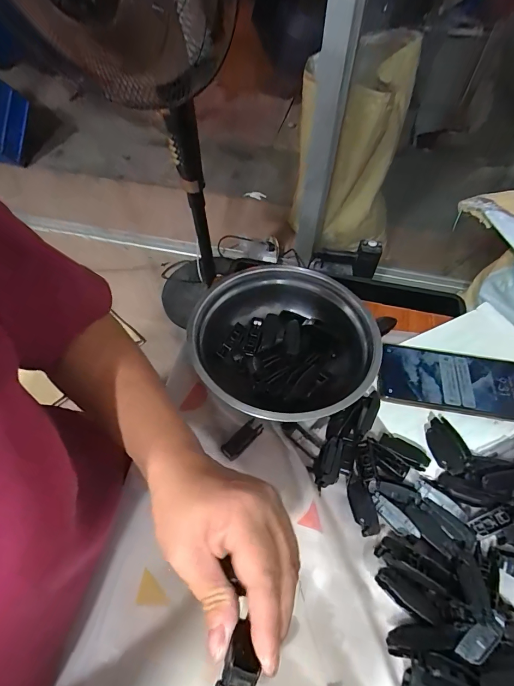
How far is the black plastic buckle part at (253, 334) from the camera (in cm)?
45.2
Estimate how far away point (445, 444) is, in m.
0.37
